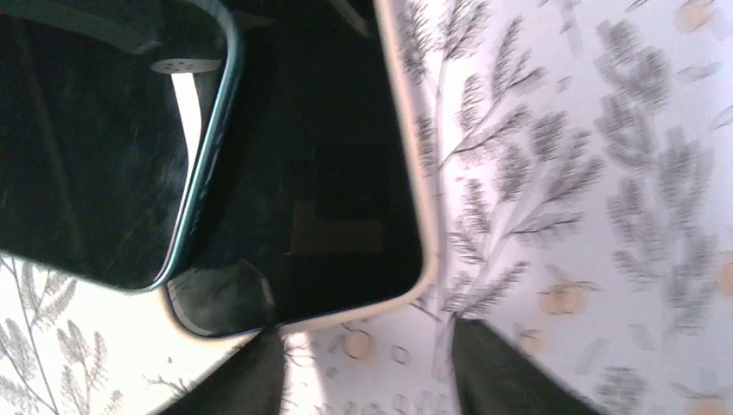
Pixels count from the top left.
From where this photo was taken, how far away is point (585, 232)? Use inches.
About 4.7in from the camera.

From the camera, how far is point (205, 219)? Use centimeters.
Looks like 10.7cm.

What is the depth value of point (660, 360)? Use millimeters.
I'd say 125mm.

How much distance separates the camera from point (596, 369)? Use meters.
Close to 0.123m.

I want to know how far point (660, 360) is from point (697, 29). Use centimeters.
It's about 10.9cm.

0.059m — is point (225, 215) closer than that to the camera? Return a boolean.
false

